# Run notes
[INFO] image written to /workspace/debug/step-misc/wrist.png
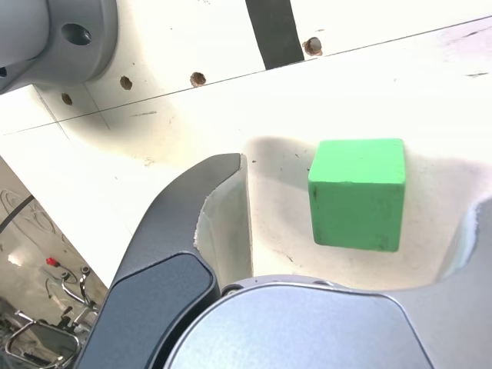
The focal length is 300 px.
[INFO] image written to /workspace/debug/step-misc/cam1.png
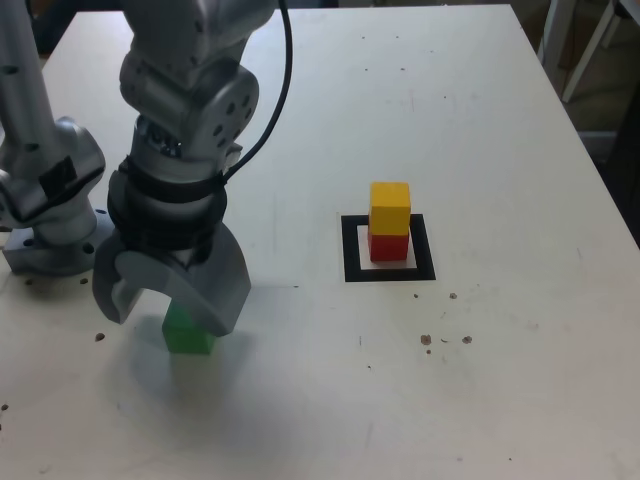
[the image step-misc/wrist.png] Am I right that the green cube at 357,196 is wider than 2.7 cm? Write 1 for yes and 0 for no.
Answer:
1
